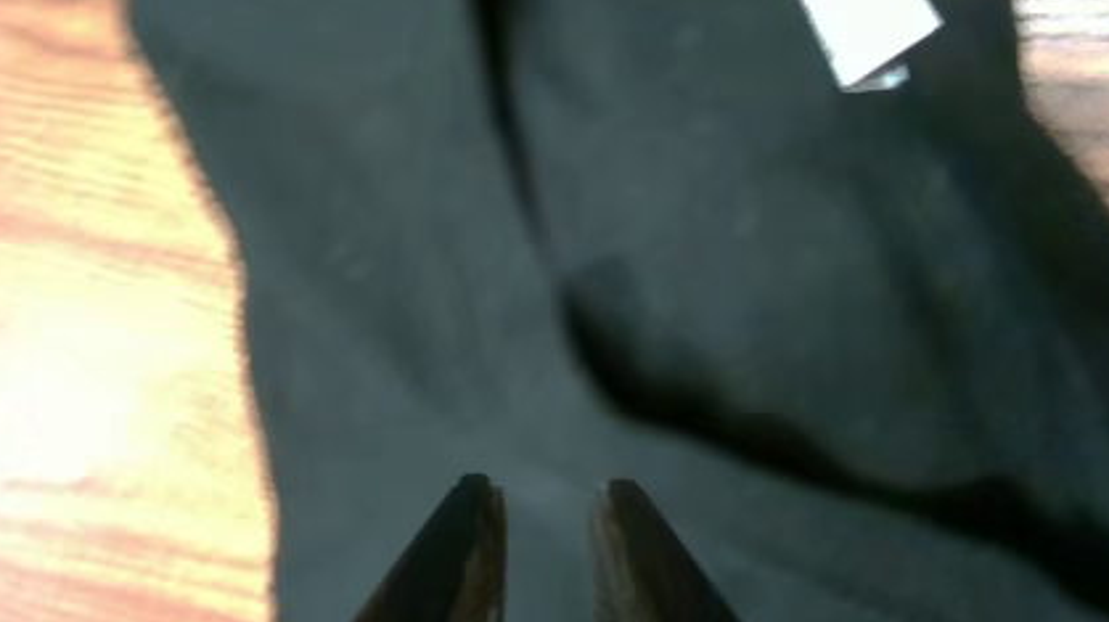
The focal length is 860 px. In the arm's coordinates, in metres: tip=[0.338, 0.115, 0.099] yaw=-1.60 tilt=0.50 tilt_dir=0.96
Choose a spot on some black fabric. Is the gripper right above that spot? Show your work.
Black fabric: pixel (737, 287)
Going straight down, the gripper lands at: (738, 301)
Error right in the picture ≈ -0.001 m
Error up in the picture ≈ 0.003 m
Picture right, in the arm's axes = (cos(yaw), sin(yaw)) = (cos(-1.60), sin(-1.60)) = (-0.029, -1.000)
Picture up, in the arm's axes = (-sin(yaw), cos(yaw)) = (1.000, -0.029)
Move = error right · picture right + error up · picture up = -0.001 · (-0.029, -1.000) + 0.003 · (1.000, -0.029) = (0.003, 0.001) m
New position = tip + move = (0.338, 0.115) + (0.003, 0.001) = (0.341, 0.116) m
Distance to move = √(0.003² + 0.001²) = 0.003 m
Lined up (within 0.02 m)? 0.003 < 0.02, so yes
